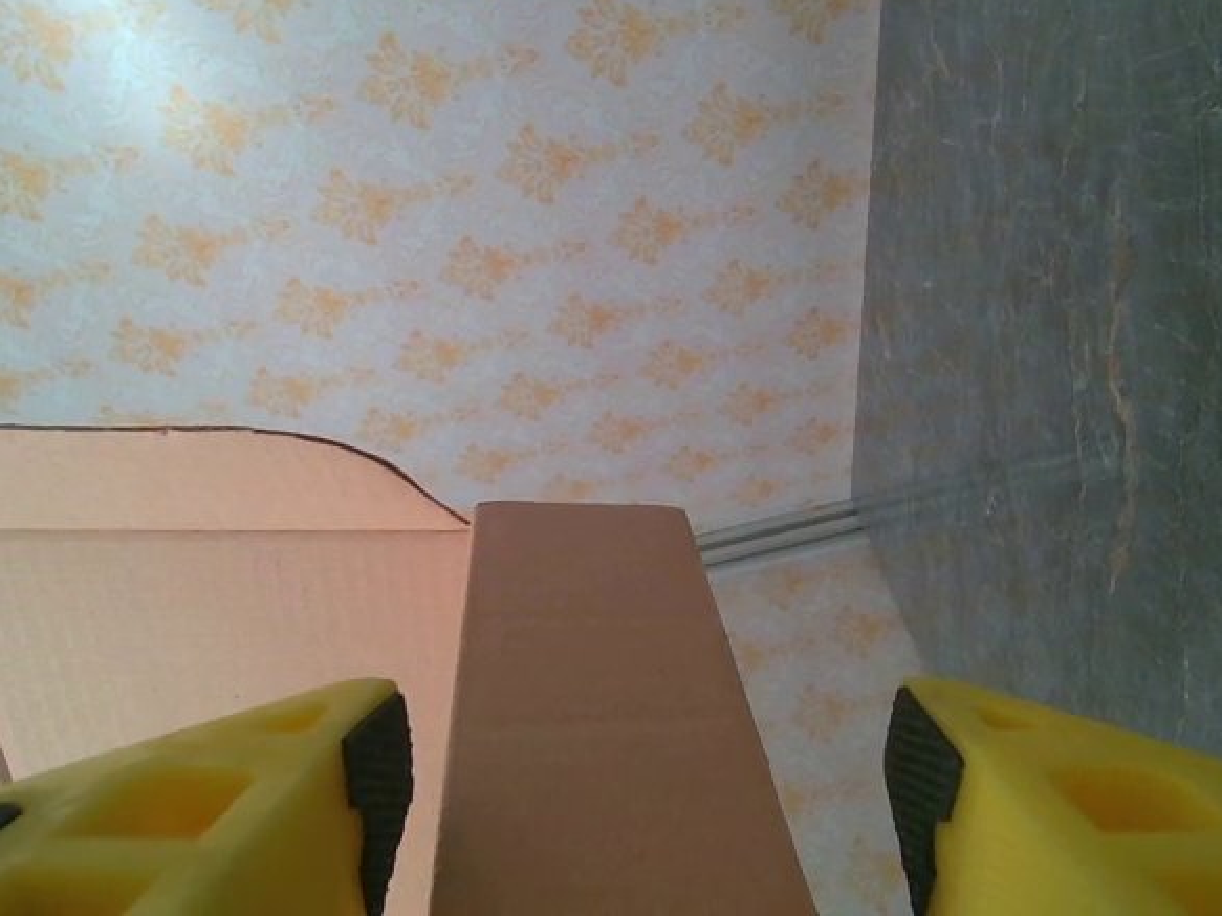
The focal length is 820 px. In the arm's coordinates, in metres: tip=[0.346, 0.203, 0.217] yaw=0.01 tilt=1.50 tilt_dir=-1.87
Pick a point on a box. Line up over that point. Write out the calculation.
Box: pixel (166, 579)
Going straight down, the gripper lands: right of the image
Offset right in the image ≈ -0.013 m
Offset up in the image ≈ -0.065 m
Image right, in the arm's axes = (cos(yaw), sin(yaw)) = (cos(0.01), sin(0.01)) = (1.000, 0.010)
Image up, in the arm's axes = (-sin(yaw), cos(yaw)) = (-0.010, 1.000)
Move = offset right * image right + offset up * image up = -0.013 * (1.000, 0.010) + (-0.065) * (-0.010, 1.000) = (-0.012, -0.065) m
New position = tip + move = (0.346, 0.203) + (-0.012, -0.065) = (0.334, 0.138) m
Distance to move = sqrt((-0.012)^2 + (-0.065)^2) = 0.066 m
Already lined up (within 0.02 m)? 0.066 >= 0.02, so no
